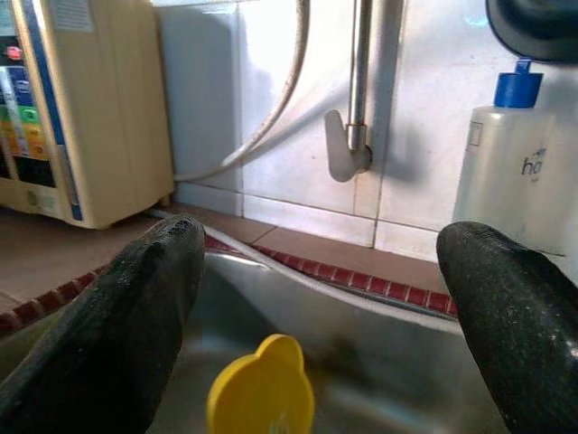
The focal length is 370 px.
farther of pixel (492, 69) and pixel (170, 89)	Pixel (170, 89)
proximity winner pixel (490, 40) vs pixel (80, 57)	Pixel (490, 40)
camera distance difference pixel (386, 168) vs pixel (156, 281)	33.3cm
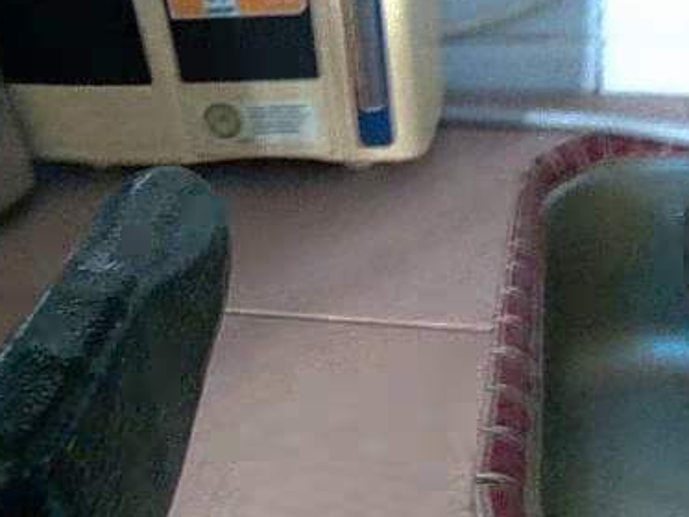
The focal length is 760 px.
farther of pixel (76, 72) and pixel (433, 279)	Pixel (76, 72)
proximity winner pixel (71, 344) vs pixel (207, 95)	Pixel (71, 344)
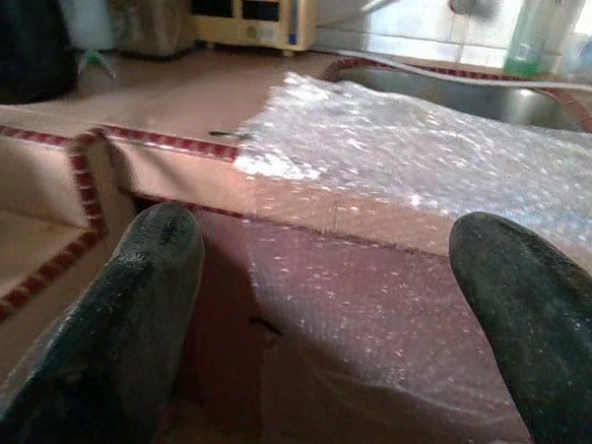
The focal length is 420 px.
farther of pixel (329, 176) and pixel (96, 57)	Pixel (96, 57)
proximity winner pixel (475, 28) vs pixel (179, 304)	Pixel (179, 304)
